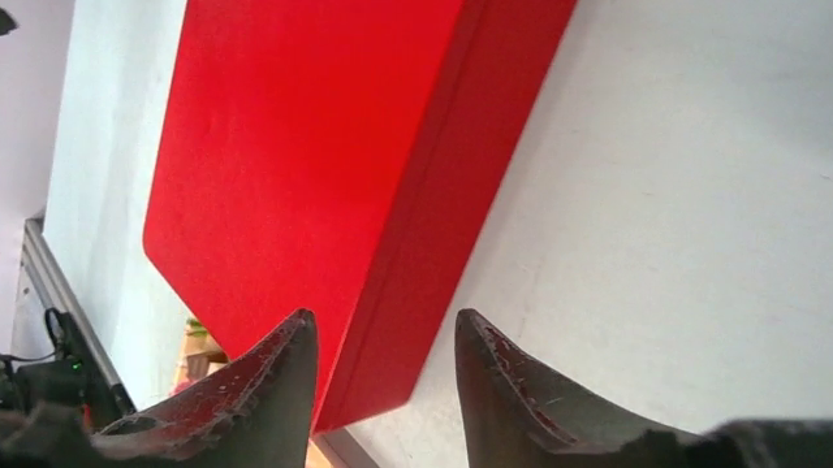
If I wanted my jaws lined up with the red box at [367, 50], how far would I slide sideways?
0.6 cm left

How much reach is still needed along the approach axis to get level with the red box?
11.6 cm

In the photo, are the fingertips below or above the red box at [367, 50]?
below

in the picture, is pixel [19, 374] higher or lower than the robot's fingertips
lower

